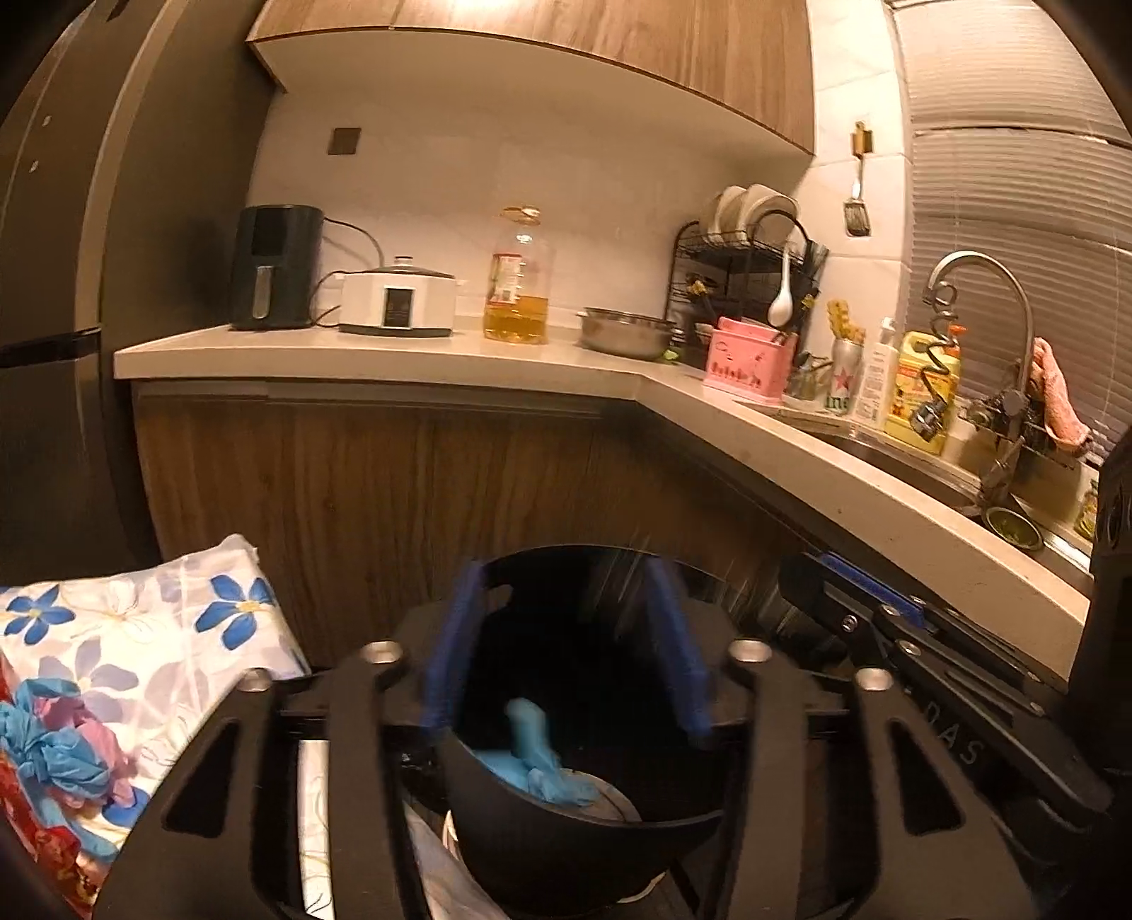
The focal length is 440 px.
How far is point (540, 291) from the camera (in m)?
0.99
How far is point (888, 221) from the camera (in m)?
0.69
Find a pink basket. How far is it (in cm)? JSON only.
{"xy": [750, 361], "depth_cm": 70.6}
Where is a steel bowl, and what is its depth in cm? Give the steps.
Location: (626, 332)
Opposite edges: (581, 327), (669, 342)
Apparent size = sqrt((669 - 581)^2 + (342 - 327)^2) = 89 px
True size ≈ 23.4 cm
Distance = focal length * true size / apparent size = 440 * 23.4 / 89 = 115.7 cm
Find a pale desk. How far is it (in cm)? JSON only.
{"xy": [396, 357], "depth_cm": 62.5}
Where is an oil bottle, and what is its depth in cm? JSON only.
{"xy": [516, 283], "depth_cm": 94.9}
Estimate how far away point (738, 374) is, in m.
0.73
